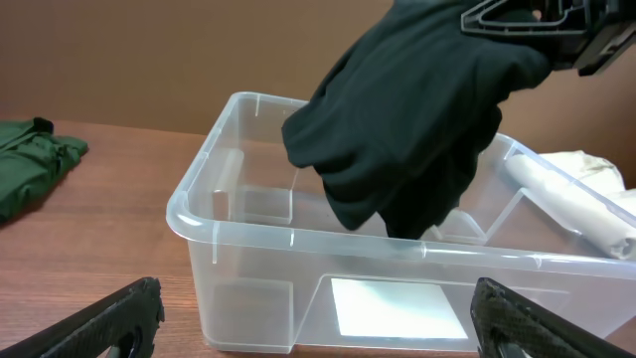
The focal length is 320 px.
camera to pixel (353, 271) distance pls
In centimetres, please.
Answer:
~20.9 centimetres.
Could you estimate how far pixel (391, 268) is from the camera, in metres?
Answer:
~0.208 metres.
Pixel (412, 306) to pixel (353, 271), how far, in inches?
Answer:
~2.6 inches.
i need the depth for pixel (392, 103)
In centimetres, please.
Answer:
~22.2 centimetres.
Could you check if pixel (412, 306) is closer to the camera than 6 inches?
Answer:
No.
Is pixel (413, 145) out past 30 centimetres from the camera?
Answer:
No.
